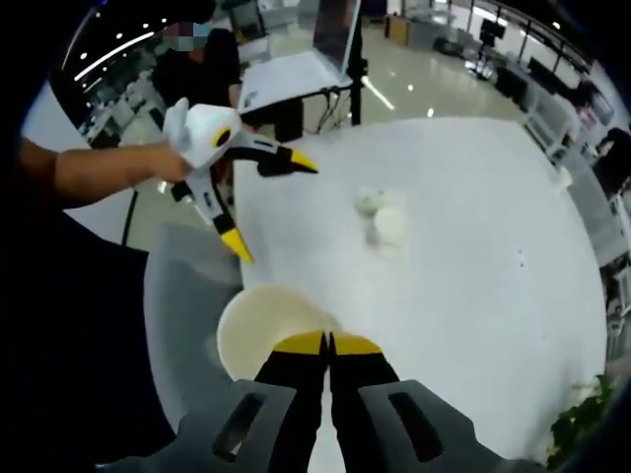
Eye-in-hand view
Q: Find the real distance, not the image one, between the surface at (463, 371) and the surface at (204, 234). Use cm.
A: 55.3cm
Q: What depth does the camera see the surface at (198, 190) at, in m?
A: 0.211m
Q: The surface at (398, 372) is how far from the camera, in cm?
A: 28.3cm
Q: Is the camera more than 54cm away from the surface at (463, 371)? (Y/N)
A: N
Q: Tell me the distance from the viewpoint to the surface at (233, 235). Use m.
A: 0.228m
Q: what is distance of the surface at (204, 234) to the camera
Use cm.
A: 35.4cm
